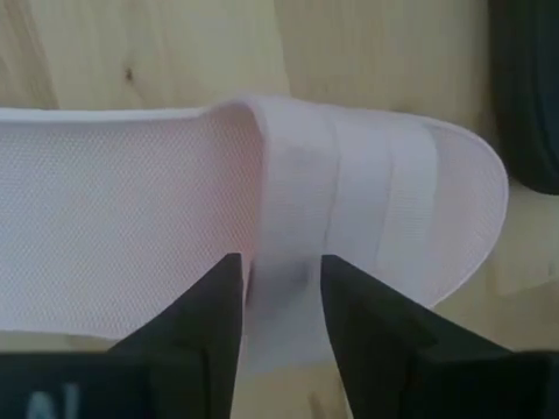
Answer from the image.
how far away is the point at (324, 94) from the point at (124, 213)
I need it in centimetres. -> 9.8 centimetres
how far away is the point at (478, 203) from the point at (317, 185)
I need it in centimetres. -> 8.6 centimetres
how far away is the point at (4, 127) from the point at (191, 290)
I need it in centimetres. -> 9.7 centimetres
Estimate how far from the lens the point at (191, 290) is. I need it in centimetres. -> 7.3 centimetres
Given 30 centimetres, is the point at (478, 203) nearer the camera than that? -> yes
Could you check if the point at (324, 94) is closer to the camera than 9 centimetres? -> no
